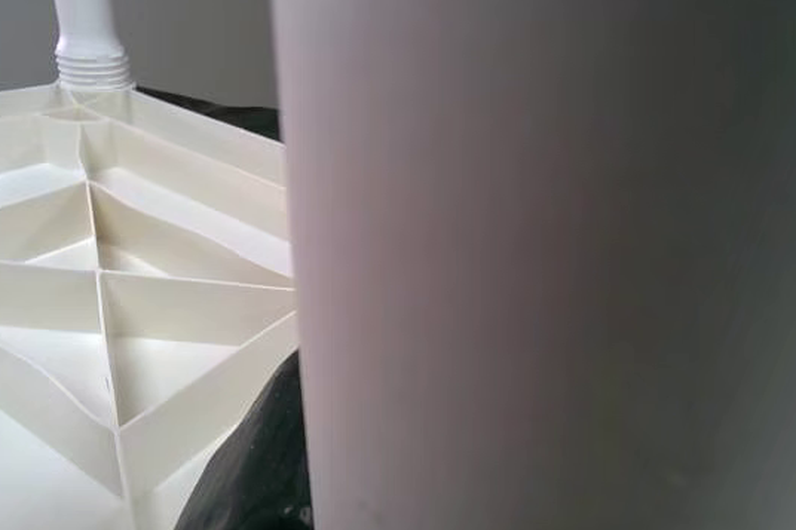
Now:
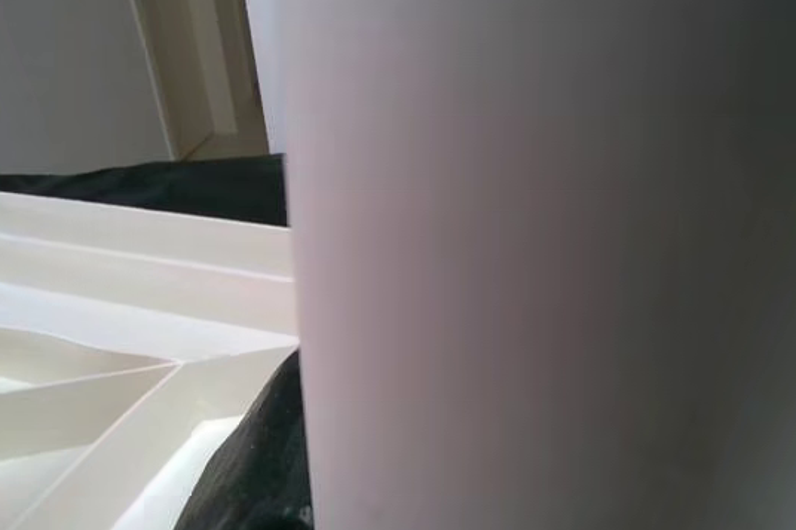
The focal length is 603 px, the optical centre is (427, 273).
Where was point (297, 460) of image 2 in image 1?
on the gripper
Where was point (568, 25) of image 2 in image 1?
out of view
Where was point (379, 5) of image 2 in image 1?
out of view
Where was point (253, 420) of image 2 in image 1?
on the gripper
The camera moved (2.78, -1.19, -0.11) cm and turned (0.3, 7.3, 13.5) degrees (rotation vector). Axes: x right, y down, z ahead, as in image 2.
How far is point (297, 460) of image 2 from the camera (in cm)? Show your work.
Match in image 1: it moves with the camera, so can't triangulate
Depth by eye ≈ 6.3 cm
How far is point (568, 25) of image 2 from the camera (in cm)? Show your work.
Match in image 1: out of view, so can't triangulate
Depth by eye ≈ 4.1 cm
